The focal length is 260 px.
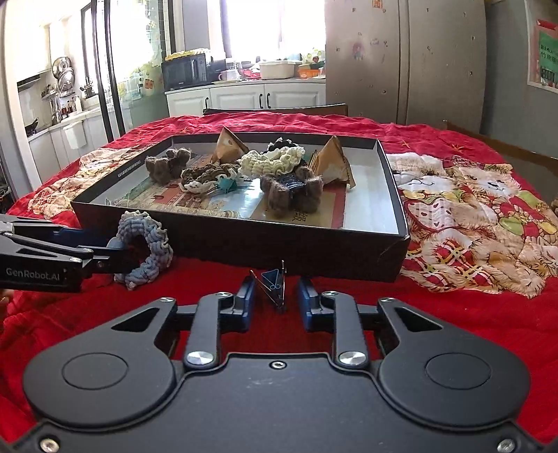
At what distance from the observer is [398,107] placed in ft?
3.851

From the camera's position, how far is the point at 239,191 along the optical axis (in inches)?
11.00

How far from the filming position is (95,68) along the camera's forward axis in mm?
1258

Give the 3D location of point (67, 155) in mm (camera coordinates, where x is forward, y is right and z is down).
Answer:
(2447, -2701, -828)

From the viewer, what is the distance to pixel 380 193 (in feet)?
0.797

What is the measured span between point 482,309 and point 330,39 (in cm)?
138.2

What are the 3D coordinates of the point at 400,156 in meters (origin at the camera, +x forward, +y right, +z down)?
(0.348, 0.183, -0.094)

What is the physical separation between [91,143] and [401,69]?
9.498 feet

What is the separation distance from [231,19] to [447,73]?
74.08 inches

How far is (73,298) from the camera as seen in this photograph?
0.527 ft

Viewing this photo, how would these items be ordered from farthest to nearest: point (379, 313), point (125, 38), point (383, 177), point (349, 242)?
point (125, 38)
point (383, 177)
point (349, 242)
point (379, 313)

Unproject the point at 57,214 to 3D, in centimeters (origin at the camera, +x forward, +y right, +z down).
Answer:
(28.1, -32.6, -0.8)

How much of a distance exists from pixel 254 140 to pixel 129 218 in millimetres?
226

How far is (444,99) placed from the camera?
105.6 cm

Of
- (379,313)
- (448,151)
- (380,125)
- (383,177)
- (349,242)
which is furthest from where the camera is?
(380,125)

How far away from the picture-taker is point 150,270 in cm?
17.7

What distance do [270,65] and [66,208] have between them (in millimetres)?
1765

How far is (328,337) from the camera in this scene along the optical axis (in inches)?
5.39

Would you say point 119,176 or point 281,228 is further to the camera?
point 119,176

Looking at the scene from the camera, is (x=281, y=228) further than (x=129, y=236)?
No

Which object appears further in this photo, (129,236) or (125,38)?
(125,38)

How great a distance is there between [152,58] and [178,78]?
38.8 cm

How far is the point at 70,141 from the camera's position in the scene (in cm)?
215.5
